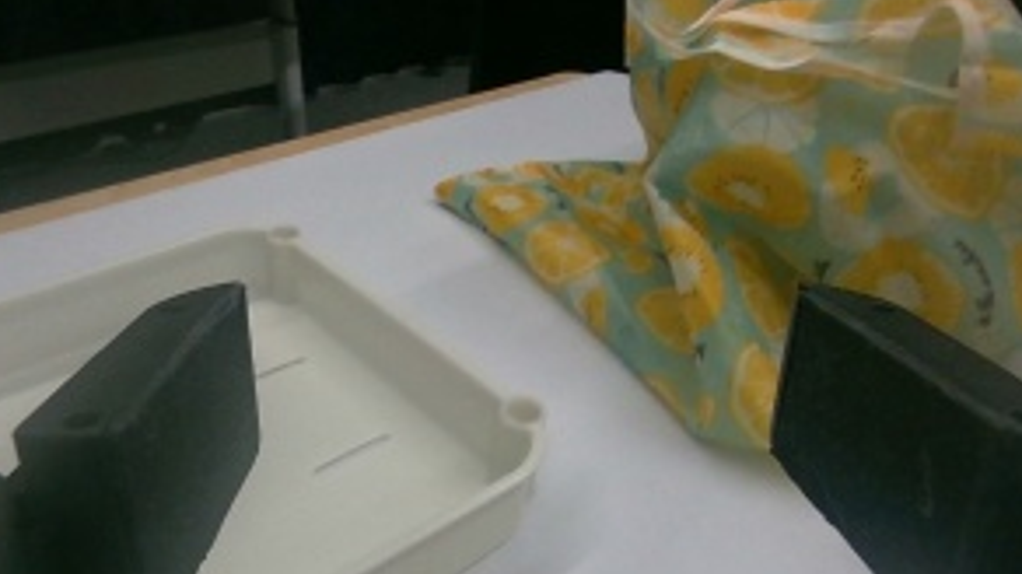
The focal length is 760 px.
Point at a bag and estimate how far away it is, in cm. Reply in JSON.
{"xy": [862, 197], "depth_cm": 27.8}
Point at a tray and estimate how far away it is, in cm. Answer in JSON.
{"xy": [523, 414], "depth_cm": 27.4}
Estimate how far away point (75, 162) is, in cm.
206.9
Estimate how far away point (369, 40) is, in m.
2.59
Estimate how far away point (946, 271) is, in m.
0.28
